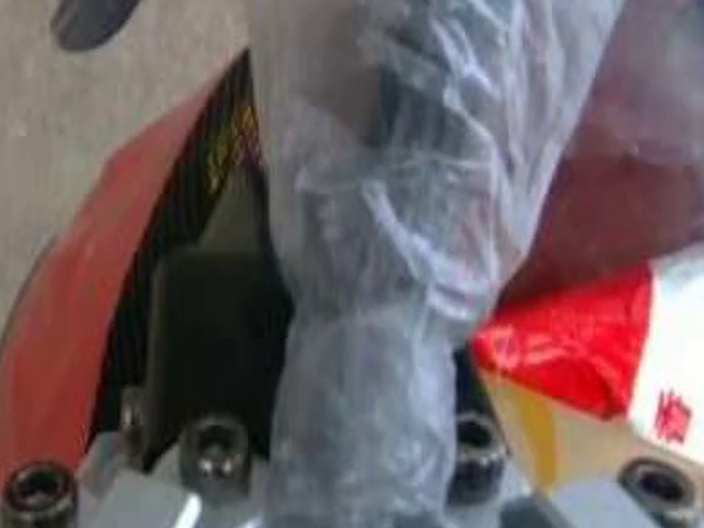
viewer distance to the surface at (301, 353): 0.089 metres
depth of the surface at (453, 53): 0.087 metres
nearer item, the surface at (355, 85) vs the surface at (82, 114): the surface at (355, 85)
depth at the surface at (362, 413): 0.086 metres
